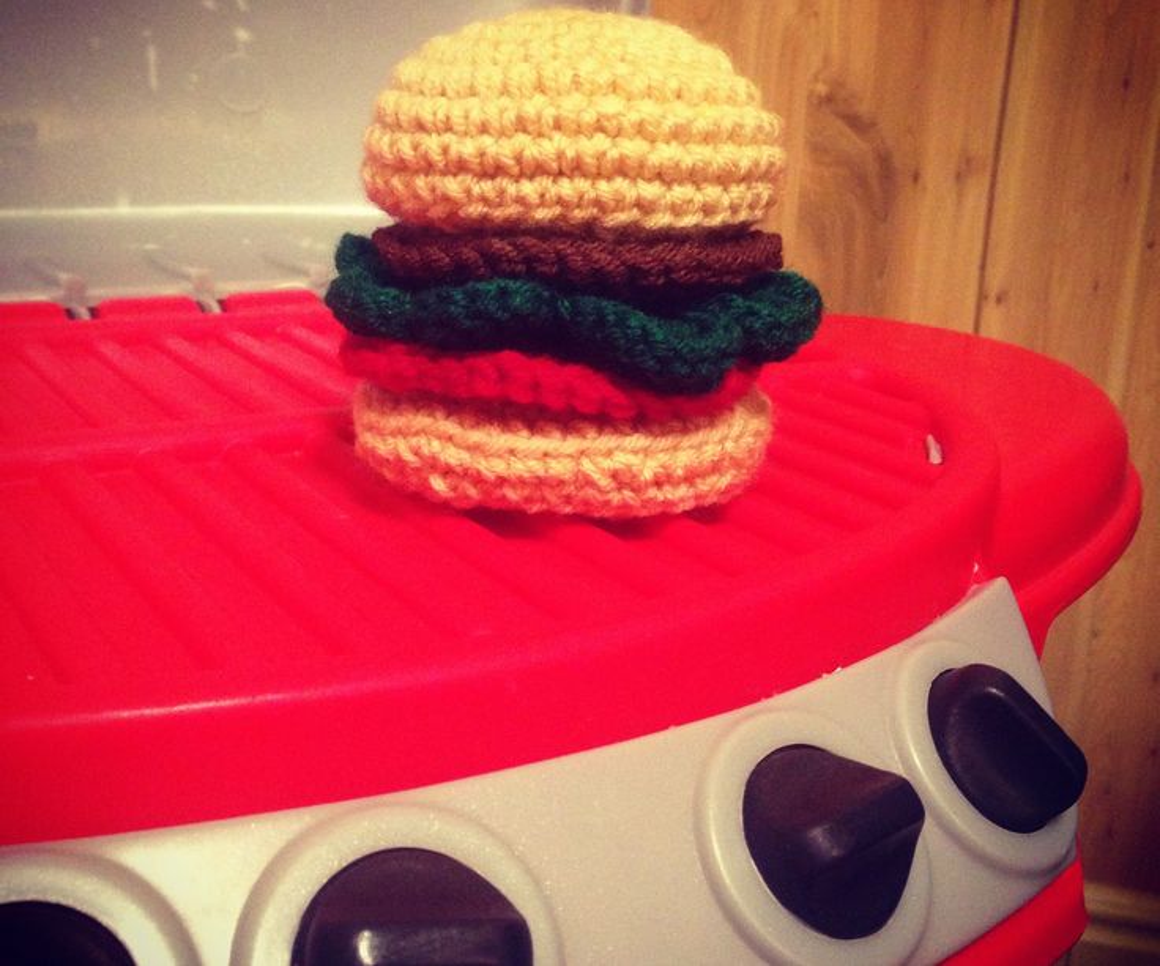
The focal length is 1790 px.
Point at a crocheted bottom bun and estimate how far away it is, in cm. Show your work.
Location: (558, 456)
Edge pixels: (356, 446), (760, 465)
Apparent size = √((760 - 356)² + (465 - 446)²) = 404 px
Physical size ≈ 7.5 cm
Distance = focal length × physical size / apparent size = 1790 × 7.5 / 404 = 33.2 cm
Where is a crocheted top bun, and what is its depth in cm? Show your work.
Location: (571, 130)
Edge pixels: (372, 126), (779, 133)
Apparent size = √((779 - 372)² + (133 - 126)²) = 407 px
Physical size ≈ 7.2 cm
Distance = focal length × physical size / apparent size = 1790 × 7.2 / 407 = 31.7 cm
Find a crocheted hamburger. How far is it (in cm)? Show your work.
Location: (568, 270)
Edge pixels: (558, 511), (582, 14)
Apparent size = √((582 - 558)² + (511 - 14)²) = 498 px
Physical size ≈ 9.0 cm
Distance = focal length × physical size / apparent size = 1790 × 9.0 / 498 = 32.3 cm
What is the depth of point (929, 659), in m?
0.323
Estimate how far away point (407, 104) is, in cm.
32.5
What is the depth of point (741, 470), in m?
0.346
